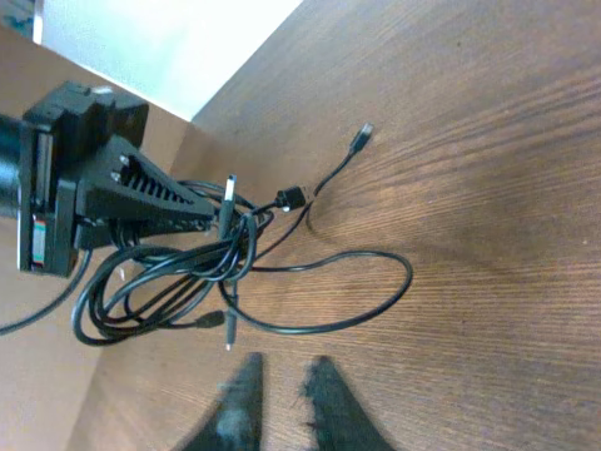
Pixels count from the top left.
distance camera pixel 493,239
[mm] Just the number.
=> 207
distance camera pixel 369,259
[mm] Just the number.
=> 277
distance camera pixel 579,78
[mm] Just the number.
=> 203
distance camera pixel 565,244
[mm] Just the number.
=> 178
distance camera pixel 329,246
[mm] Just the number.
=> 320
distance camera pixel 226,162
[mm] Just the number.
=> 641
